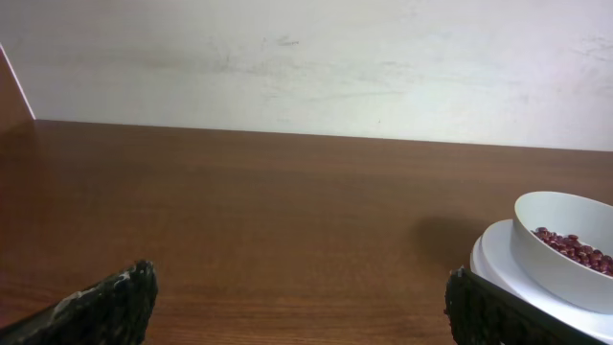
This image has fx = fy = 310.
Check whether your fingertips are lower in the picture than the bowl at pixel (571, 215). Yep.
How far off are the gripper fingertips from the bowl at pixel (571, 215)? The bowl lies roughly 34.3 cm from the fingertips.
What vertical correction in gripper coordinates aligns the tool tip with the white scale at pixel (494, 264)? The up/down offset of the white scale at pixel (494, 264) from the tool axis, in gripper coordinates, is 13.0 cm down.
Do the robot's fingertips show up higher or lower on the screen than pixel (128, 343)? In the image, the robot's fingertips appear higher than pixel (128, 343).
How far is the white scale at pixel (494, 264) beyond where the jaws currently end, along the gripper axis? Moving straight along its axis, the tool tip reaches the level of the white scale after 15.0 cm.
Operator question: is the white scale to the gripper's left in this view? Nope.
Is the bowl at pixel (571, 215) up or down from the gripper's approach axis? In the tool frame, the vertical direction toward the bowl at pixel (571, 215) is down.
